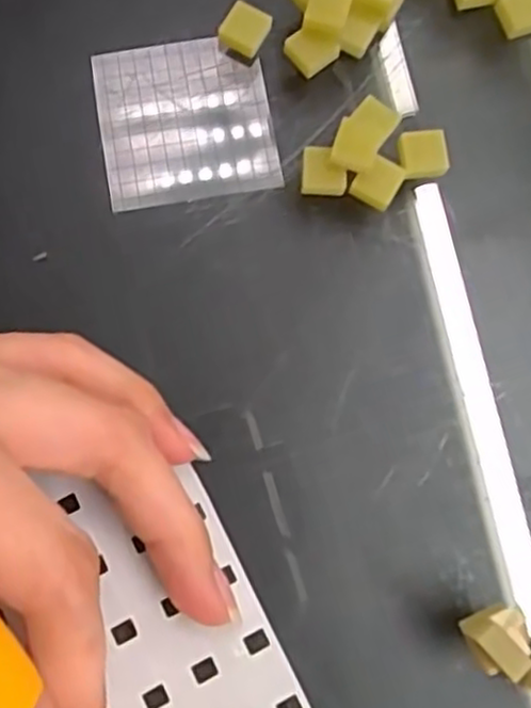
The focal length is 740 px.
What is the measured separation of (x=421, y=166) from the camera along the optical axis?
0.18 meters

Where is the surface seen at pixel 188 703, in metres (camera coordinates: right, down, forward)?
(-0.017, 0.072, 0.162)

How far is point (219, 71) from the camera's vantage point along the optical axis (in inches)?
98.00

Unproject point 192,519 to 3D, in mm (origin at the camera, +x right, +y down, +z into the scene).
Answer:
(-15, 33, 154)

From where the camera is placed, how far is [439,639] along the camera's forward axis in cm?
18.8

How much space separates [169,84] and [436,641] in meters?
2.60

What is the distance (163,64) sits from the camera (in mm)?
2469

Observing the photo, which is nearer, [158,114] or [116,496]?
[116,496]

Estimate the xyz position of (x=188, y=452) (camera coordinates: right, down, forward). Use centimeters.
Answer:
(-1.7, 2.1, 16.2)

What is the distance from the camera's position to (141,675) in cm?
16.2

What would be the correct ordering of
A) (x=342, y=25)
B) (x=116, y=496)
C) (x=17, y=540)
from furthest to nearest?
1. (x=342, y=25)
2. (x=116, y=496)
3. (x=17, y=540)

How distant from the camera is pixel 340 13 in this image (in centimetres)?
17.9

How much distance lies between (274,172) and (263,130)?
0.497 ft

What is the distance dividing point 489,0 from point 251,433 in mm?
226

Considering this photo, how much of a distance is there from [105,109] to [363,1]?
260.7cm

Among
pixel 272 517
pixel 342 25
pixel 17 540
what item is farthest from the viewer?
pixel 272 517

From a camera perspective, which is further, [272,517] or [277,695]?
[272,517]

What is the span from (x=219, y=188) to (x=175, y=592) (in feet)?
8.10

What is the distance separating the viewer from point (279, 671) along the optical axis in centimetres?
16.4

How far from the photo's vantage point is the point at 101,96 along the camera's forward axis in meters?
2.53

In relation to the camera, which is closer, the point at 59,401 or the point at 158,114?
the point at 59,401

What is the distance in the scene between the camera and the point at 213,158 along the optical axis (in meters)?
2.56

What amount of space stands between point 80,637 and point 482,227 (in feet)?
2.99
